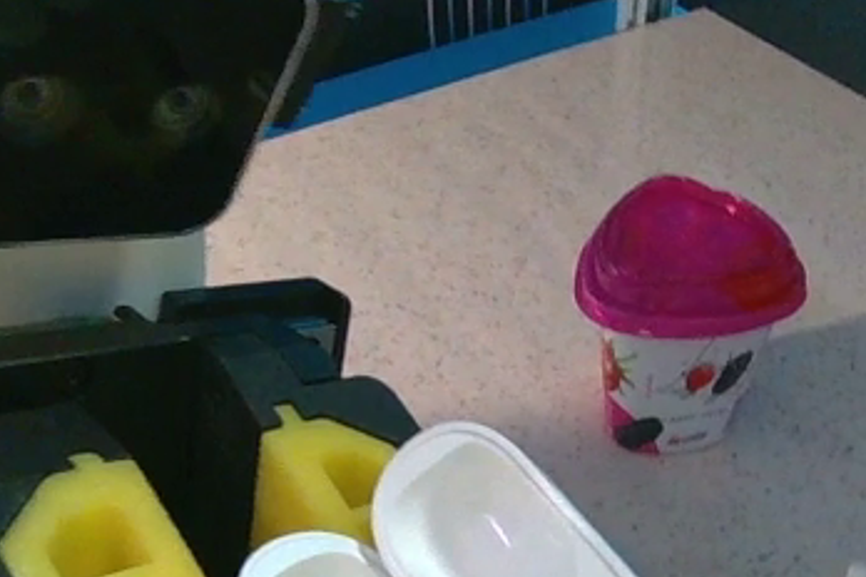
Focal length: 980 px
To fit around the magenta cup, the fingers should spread 0.089m.
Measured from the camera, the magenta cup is 0.415m away.
